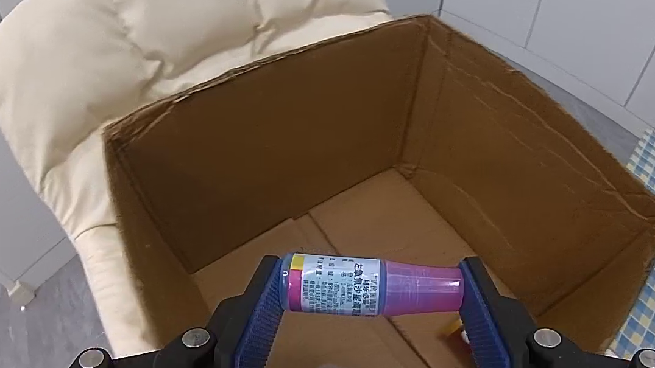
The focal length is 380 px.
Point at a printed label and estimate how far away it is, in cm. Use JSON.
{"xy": [335, 286], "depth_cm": 10.6}
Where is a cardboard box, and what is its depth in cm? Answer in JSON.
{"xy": [396, 140], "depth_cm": 44.5}
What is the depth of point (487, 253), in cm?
40.1
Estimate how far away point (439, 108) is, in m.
0.383
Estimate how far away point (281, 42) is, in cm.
46.7
